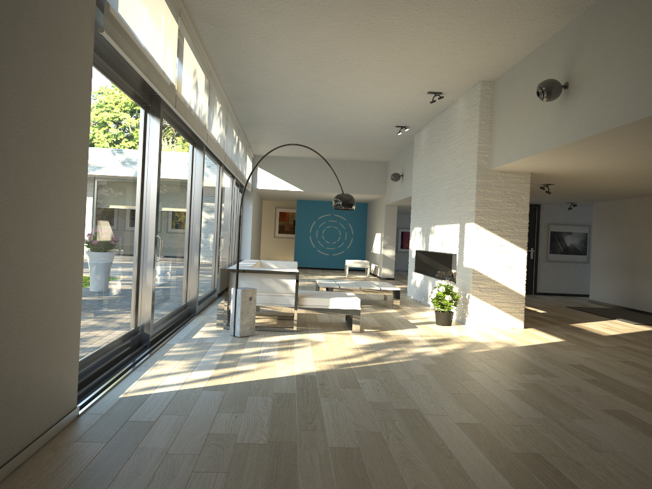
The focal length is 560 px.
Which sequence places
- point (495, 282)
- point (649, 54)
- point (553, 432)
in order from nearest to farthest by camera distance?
point (553, 432)
point (649, 54)
point (495, 282)

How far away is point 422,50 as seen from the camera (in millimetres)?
5990

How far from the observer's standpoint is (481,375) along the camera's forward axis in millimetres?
4417

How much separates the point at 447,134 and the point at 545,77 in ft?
9.46

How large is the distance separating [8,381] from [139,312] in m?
2.71

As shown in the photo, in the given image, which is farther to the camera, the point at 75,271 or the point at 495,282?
the point at 495,282

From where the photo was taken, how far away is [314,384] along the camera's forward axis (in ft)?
12.8

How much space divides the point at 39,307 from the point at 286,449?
1303 millimetres

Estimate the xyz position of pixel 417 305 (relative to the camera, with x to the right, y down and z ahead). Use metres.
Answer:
(1.48, 1.10, 9.12)

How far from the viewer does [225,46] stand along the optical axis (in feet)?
20.2

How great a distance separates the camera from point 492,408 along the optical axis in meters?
3.53

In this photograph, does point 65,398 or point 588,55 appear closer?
point 65,398

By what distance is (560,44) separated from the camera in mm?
5235

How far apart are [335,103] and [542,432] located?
6.30 m

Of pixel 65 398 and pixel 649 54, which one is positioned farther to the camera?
pixel 649 54

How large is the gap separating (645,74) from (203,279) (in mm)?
5568

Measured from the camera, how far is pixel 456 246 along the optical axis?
7.68m

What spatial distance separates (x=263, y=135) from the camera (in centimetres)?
1151

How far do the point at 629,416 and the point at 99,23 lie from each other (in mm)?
3983

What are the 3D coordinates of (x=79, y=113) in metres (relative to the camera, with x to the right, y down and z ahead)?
(-1.25, -0.63, 2.87)

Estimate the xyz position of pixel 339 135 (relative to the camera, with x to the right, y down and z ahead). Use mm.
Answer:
(269, -2006, 11114)

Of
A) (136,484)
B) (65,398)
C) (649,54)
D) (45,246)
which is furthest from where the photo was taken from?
(649,54)

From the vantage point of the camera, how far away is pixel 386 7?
4.92 meters
